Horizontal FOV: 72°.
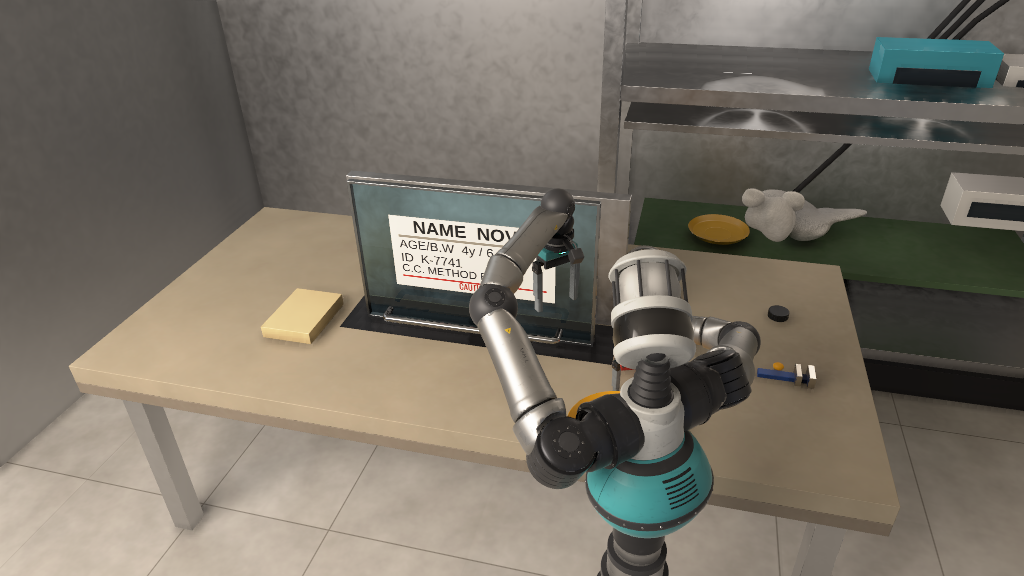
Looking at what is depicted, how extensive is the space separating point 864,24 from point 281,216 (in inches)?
98.10

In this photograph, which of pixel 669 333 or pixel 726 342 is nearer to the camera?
pixel 669 333

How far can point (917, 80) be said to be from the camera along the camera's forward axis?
8.379ft

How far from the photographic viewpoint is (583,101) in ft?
11.282

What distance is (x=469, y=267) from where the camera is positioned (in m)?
2.025

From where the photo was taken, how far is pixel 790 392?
1883 millimetres

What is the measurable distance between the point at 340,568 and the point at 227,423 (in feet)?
3.037

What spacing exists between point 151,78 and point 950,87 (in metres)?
3.314

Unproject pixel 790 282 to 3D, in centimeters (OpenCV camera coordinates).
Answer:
(91.6, -1.8, 233.8)

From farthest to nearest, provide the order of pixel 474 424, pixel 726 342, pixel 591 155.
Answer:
1. pixel 591 155
2. pixel 474 424
3. pixel 726 342

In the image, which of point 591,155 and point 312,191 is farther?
point 312,191

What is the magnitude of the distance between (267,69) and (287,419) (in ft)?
8.170

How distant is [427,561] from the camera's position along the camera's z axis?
235.2 centimetres

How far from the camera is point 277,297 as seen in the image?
7.640ft

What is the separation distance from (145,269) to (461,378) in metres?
2.164

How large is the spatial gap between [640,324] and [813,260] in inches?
81.93

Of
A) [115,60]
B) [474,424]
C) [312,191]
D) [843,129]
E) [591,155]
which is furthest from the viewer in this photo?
[312,191]

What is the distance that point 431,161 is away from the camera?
382.1cm

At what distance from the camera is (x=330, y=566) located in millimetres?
2344

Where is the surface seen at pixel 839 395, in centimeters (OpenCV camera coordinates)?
(86.1, 28.3, 186.9)

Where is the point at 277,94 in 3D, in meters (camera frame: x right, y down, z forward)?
(-1.267, -1.046, 3.841)

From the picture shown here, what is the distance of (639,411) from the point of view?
119.4 cm

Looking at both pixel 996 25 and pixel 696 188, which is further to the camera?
pixel 696 188
